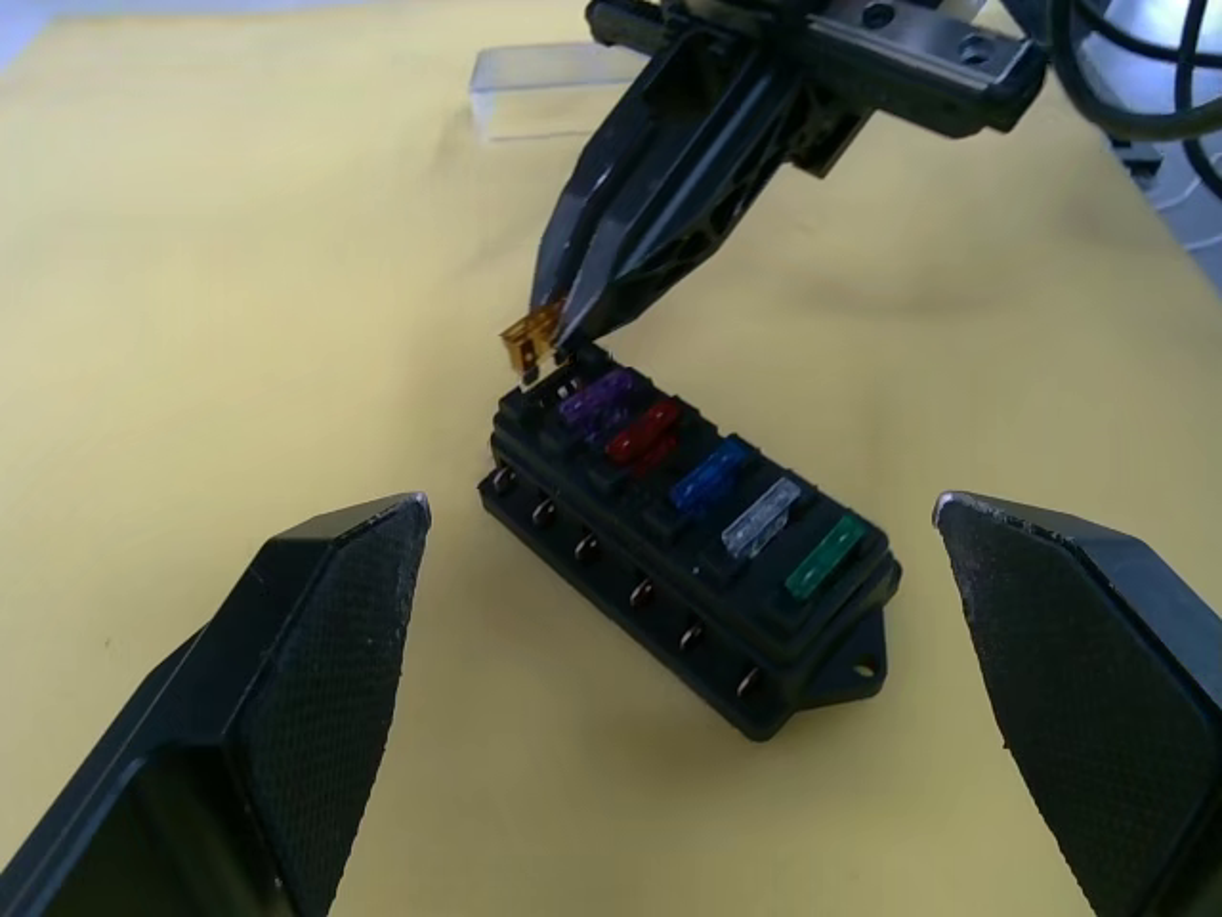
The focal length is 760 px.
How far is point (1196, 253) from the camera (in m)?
0.243
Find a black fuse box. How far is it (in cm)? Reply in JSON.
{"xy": [774, 631], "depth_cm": 14.3}
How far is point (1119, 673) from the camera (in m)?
0.066
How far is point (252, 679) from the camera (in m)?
0.060
